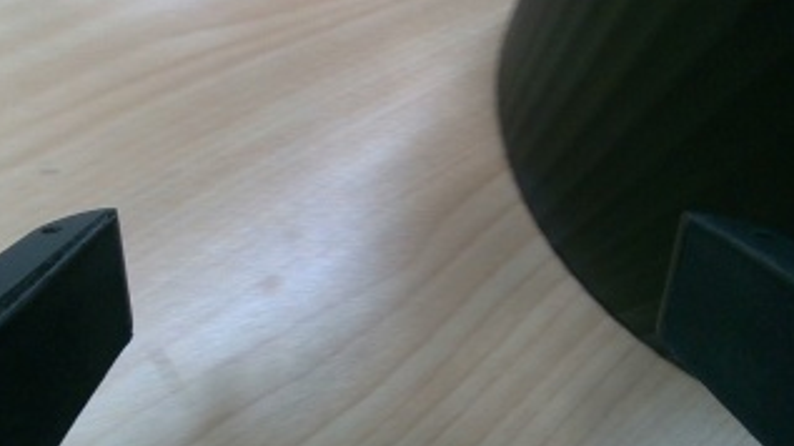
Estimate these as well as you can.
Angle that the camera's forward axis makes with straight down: 24 degrees
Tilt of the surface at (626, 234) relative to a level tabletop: 88 degrees
